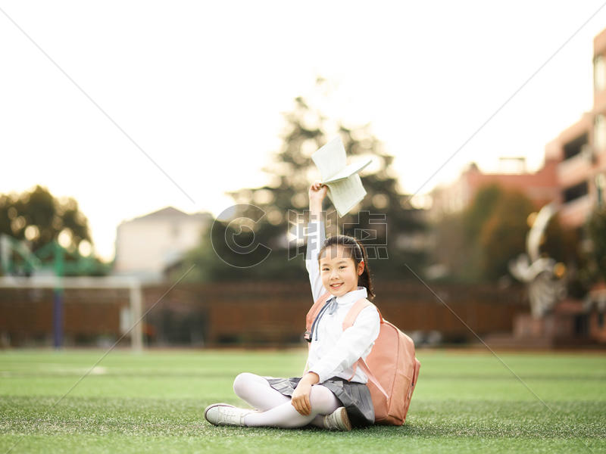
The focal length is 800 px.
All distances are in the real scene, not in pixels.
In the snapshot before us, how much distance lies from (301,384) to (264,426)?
0.42 m

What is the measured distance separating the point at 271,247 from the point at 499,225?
15.9 metres

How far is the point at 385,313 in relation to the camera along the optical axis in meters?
27.8

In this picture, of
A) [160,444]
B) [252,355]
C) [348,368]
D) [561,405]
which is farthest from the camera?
[252,355]

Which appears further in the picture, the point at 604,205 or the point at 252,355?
the point at 604,205

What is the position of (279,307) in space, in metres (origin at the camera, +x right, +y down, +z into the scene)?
(-0.86, 2.92, 28.79)

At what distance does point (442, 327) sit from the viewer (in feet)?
95.3

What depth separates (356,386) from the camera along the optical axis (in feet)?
13.2

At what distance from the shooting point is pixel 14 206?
43.6 meters

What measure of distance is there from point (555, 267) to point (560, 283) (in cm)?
232

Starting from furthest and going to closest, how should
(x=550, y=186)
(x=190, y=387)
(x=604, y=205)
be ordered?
(x=550, y=186), (x=604, y=205), (x=190, y=387)

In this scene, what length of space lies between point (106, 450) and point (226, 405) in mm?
1063

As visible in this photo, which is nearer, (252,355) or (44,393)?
(44,393)

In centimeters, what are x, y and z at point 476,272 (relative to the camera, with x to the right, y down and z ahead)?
(1018, 265, 4698)

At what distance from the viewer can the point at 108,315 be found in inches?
1133

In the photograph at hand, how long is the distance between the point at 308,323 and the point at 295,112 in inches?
1175

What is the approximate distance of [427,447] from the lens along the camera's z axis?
3525 mm

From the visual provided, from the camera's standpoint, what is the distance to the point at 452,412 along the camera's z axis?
217 inches

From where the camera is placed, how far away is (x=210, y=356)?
1963 centimetres

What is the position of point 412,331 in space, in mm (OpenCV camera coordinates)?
(4123, 3952, 30073)

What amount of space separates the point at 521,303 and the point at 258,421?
27.2 metres

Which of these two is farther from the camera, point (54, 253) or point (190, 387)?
point (54, 253)

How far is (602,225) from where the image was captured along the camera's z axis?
86.6 feet
